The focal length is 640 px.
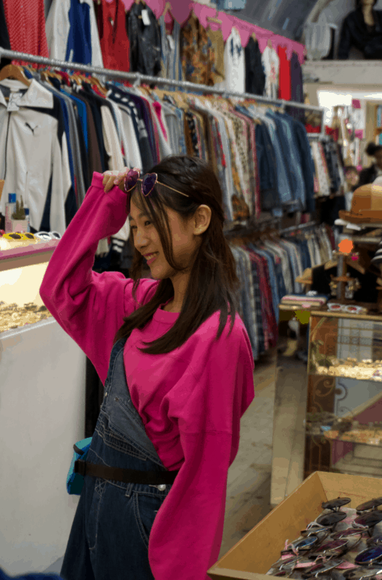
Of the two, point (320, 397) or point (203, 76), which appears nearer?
point (320, 397)

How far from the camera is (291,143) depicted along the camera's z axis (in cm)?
611

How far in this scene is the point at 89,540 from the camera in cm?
139

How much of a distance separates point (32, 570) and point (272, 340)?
3.79 meters

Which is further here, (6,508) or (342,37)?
(342,37)

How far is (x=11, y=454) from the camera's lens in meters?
2.17

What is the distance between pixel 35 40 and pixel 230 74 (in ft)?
8.53

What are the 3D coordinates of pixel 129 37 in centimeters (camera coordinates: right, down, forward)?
(-43, -178, 448)

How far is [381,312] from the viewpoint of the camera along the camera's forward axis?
2826 mm

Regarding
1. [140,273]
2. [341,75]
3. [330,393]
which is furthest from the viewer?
[341,75]

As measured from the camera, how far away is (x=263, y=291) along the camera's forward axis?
5.55 metres

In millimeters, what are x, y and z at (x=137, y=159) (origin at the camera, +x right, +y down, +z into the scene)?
(-331, -803, 3939)

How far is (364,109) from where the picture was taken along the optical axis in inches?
336

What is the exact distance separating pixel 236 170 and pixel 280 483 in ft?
8.97

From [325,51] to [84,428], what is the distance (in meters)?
7.16

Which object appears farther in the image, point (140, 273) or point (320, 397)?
point (320, 397)

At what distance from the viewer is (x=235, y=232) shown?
19.0ft

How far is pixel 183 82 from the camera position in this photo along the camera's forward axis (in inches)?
194

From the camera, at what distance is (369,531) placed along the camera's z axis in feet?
4.05

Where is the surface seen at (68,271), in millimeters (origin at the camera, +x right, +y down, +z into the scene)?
(-277, -42, 1441)

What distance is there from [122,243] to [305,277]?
3.51 feet

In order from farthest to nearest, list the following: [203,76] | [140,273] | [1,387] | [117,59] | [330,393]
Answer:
[203,76], [117,59], [330,393], [1,387], [140,273]

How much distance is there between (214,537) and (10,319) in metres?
1.23
